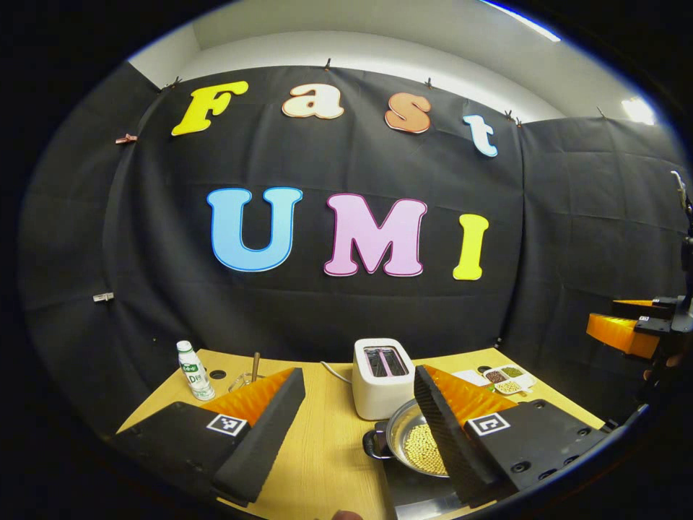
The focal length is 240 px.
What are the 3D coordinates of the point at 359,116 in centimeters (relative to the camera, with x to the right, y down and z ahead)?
(4.3, -61.8, 71.9)

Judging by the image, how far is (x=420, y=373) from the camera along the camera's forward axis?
128mm

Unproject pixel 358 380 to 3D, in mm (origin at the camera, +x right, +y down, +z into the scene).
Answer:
(23, 301, 443)

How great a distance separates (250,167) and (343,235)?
1.420 ft

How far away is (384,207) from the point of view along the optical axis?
778mm

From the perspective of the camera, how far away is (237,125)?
66.1 cm

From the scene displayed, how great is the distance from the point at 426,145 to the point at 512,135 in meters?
0.572

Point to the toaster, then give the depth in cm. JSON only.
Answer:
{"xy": [382, 375], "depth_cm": 43.6}

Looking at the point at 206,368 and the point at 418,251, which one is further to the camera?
the point at 418,251

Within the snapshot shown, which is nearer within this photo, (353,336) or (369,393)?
(369,393)

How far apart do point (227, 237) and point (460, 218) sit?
86.9 centimetres

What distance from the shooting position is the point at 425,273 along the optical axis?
0.822 meters

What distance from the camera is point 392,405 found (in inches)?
15.73

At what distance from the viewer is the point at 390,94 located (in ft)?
2.340

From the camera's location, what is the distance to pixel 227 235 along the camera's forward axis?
71.0 cm

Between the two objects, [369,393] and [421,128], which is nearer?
[369,393]

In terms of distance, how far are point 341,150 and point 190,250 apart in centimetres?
67.0

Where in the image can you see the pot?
[413, 448]

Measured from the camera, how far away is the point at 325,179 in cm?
74.0
